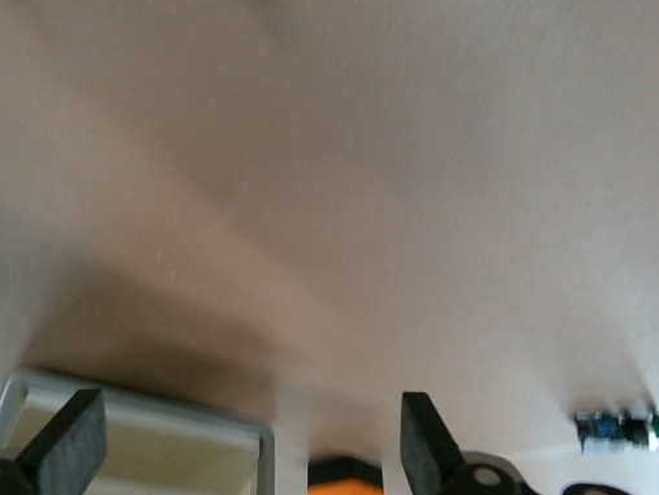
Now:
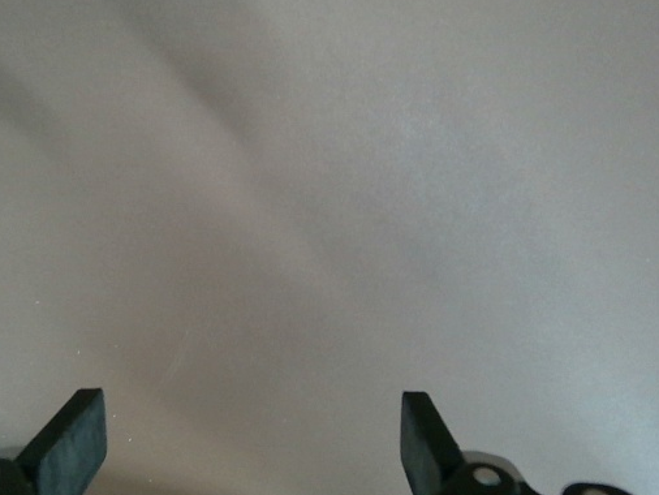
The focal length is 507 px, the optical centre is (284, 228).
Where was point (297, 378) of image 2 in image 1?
[353, 240]
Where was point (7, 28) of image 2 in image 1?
out of view
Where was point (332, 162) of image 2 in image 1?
[456, 4]
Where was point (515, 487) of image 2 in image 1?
on the gripper
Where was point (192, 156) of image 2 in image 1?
out of view
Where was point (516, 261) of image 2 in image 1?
[633, 150]
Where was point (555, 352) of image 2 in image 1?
[632, 246]
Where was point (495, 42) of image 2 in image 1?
out of view
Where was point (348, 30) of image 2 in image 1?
out of view
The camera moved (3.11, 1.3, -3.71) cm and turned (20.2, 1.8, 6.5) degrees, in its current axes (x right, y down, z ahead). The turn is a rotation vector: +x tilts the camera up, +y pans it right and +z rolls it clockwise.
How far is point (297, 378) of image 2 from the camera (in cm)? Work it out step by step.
Match in image 1: (353, 240)
Lens distortion: small
With the camera's turn undone = (353, 240) rotated by (-20.2, -1.8, -6.5) degrees = (353, 420)
Parallax in x = 353 - 297 = 56 px
Pixels from centre = 353 - 284 = 69 px
Depth = (focal length * move right - pixels from centre * move ahead) / parallax = (507 * 3.11 - 69 * (-3.71)) / 56 = (1576.77 - (-255.99)) / 56 = 1832.76 / 56 = 32.7 cm
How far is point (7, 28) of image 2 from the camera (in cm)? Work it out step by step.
Match in image 1: out of view, so can't triangulate
Depth by eye ≈ 22.0 cm
